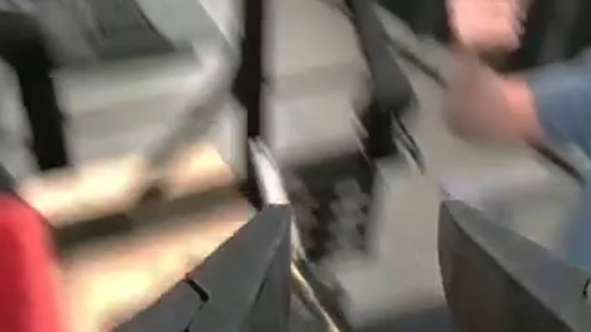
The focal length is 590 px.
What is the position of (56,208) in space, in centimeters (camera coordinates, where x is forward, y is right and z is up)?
(85.3, -34.2, -6.0)

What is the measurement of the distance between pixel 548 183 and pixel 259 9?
592mm

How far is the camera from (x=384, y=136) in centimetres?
101.7

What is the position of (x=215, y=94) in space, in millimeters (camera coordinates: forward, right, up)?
(826, -112, 102)

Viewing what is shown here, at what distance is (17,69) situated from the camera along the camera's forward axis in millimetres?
1193

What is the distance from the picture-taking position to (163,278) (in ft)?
2.579

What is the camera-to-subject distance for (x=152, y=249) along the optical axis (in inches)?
32.57

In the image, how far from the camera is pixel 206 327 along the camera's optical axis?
63mm

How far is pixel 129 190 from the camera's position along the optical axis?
0.895 m

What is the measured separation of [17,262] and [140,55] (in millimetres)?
719

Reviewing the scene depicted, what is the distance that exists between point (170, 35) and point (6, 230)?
739 mm

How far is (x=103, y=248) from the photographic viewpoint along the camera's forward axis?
825 millimetres

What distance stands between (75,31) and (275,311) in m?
1.262

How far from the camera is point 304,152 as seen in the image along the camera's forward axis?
993 millimetres

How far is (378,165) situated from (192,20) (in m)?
0.581

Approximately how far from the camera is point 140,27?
4.069 feet

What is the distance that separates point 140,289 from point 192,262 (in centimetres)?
7.8

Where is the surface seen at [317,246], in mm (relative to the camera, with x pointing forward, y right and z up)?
(1067, 39, -143)
